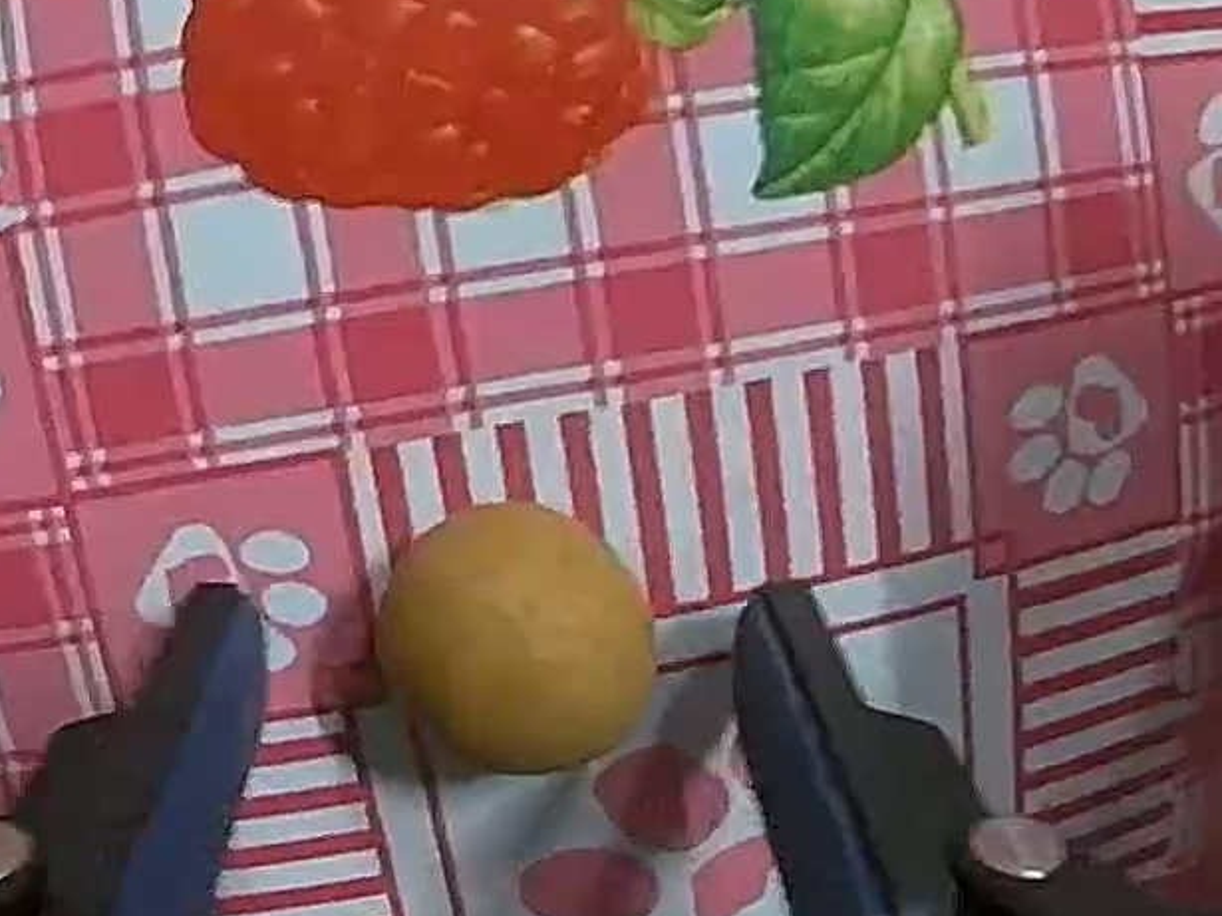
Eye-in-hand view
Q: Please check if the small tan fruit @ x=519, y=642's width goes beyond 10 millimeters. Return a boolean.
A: true
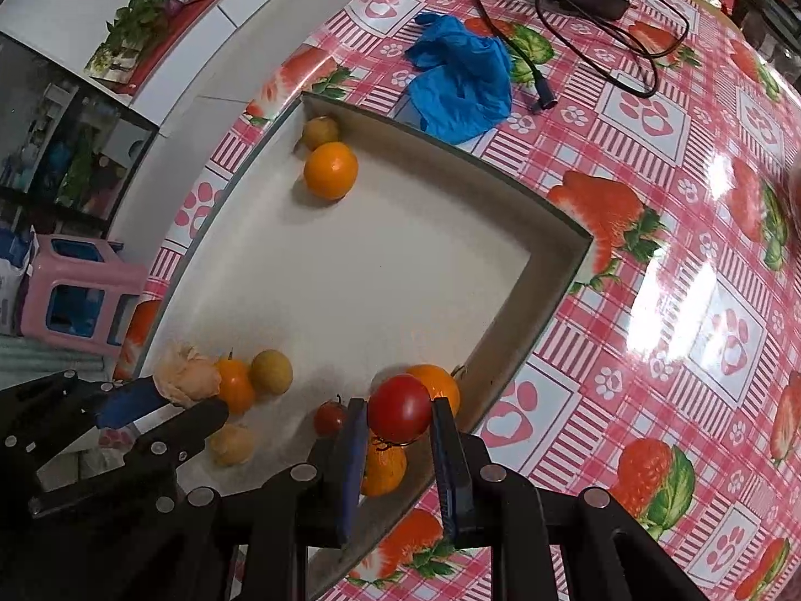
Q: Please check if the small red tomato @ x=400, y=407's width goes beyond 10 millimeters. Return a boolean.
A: true
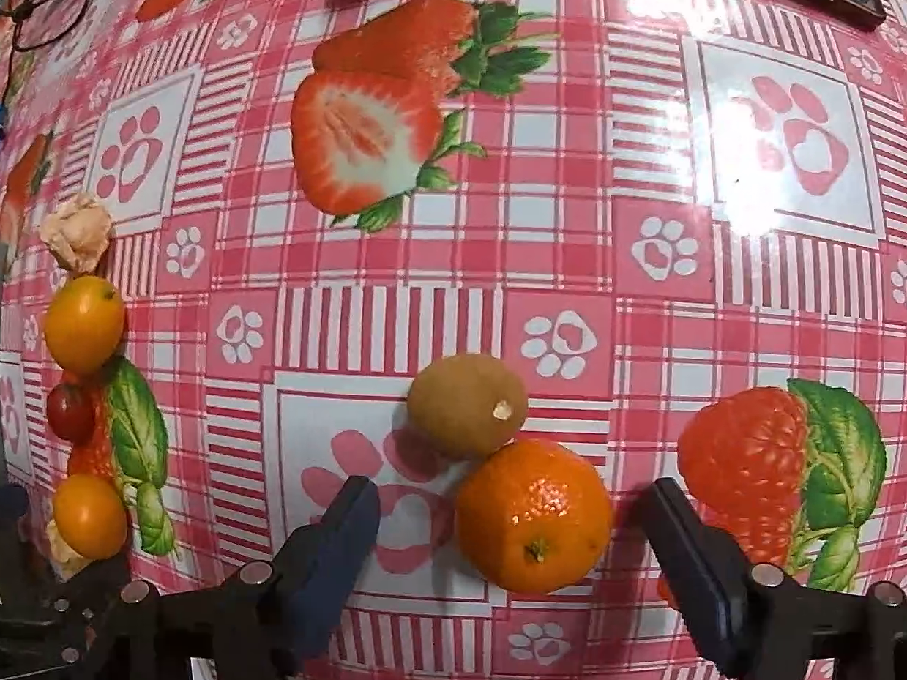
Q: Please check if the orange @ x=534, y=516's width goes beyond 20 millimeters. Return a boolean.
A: true
